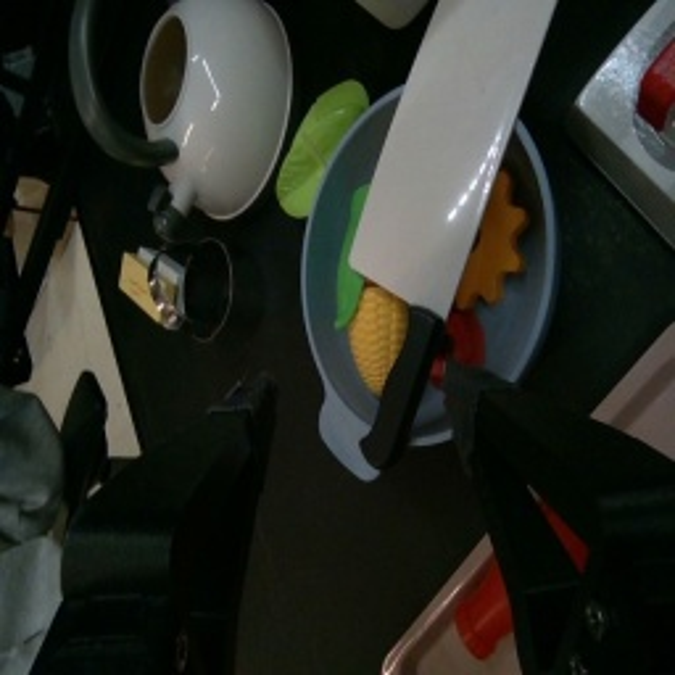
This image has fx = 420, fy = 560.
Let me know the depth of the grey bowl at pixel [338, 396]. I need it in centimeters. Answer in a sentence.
The z-distance from the camera to the grey bowl at pixel [338, 396] is 19.5 centimeters.
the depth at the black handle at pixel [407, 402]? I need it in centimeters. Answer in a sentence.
The camera sees the black handle at pixel [407, 402] at a depth of 16.7 centimeters.
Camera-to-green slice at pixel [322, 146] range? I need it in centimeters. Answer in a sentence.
Looking through the camera, the green slice at pixel [322, 146] is about 22.5 centimeters away.
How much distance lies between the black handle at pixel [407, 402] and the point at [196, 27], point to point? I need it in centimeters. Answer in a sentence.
The 3D distance between the black handle at pixel [407, 402] and the point at [196, 27] comes to 21.5 centimeters.
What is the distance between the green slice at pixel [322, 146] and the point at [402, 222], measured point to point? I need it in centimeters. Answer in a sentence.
Taking depth into account, the green slice at pixel [322, 146] and the point at [402, 222] are 7.4 centimeters apart.
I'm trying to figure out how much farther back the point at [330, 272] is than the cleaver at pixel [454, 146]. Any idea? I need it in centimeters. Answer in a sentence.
The depth of the point at [330, 272] exceeds that of the cleaver at pixel [454, 146] by 4.5 centimeters.
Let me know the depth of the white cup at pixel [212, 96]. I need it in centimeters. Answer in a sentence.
As far as I can tell, the white cup at pixel [212, 96] is 25.6 centimeters from the camera.
